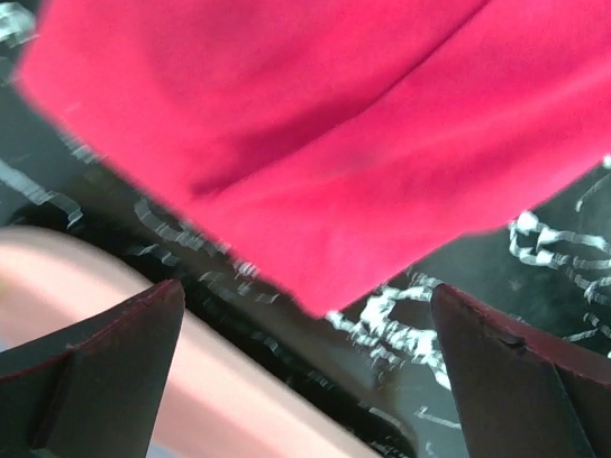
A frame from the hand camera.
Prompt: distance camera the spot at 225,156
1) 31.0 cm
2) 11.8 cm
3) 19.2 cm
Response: 3

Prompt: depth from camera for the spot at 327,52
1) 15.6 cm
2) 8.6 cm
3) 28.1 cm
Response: 1

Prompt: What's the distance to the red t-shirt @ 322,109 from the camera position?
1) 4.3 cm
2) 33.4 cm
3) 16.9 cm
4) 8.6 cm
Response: 3

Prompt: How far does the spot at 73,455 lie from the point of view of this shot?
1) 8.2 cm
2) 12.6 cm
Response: 1

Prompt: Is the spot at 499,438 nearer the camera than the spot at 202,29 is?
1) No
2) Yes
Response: 2

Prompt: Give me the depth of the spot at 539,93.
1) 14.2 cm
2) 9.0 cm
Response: 1

